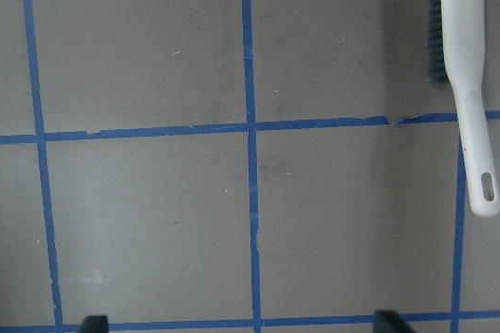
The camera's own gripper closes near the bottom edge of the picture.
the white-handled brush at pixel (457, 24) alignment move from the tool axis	Right by 0.229m, then up by 0.168m.
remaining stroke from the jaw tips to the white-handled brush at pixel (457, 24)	0.280m.
